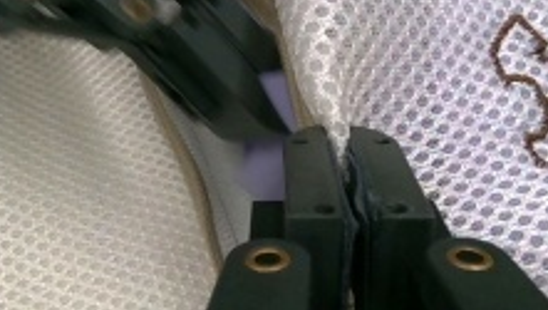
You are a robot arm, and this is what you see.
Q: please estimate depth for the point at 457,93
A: 13.3 cm.
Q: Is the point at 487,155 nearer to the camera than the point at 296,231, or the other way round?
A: The point at 296,231.
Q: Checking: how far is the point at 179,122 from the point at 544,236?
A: 11.9 cm.
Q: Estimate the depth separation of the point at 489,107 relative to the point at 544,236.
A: 2.4 cm.
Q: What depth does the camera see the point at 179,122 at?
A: 18.5 cm.
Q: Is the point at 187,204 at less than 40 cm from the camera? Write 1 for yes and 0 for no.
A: 1
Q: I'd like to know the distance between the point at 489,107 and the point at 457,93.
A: 0.9 cm.
